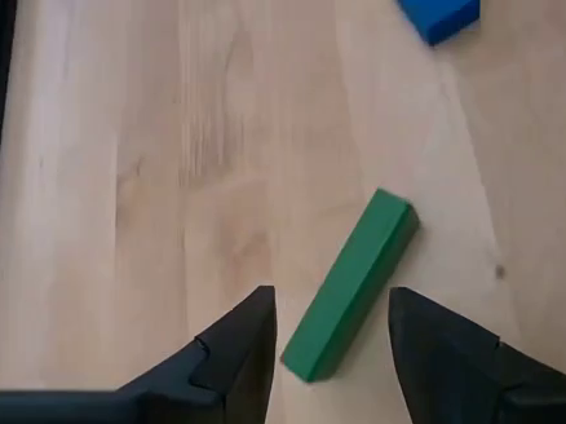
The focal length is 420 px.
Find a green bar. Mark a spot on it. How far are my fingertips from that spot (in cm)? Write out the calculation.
Where the fingertips would meet: at (336, 309), depth ≈ 11.0 cm
Green bar: at (352, 285), depth ≈ 15.0 cm
Ahead = object depth - fingertip depth = 15.0 - 11.0 = 4.0 cm
Right of the fingertips ≈ 0.9 cm
Down from the fingertips ≈ -0.2 cm
Straight-line distance = √(ahead² + right² + down²) = √(4.0² + 0.9² + (-0.2)²) = 4.1 cm
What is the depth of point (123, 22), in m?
0.274
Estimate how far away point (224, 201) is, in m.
0.210
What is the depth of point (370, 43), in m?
0.197
